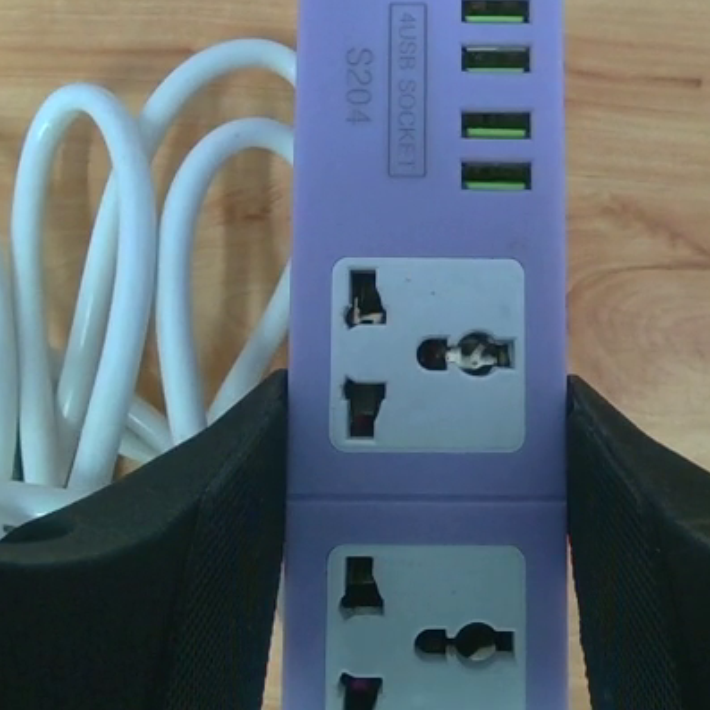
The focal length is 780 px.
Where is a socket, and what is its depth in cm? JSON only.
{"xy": [430, 319], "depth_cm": 12.6}
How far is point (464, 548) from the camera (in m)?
0.12
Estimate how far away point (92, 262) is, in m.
0.17
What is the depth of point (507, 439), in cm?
12.6
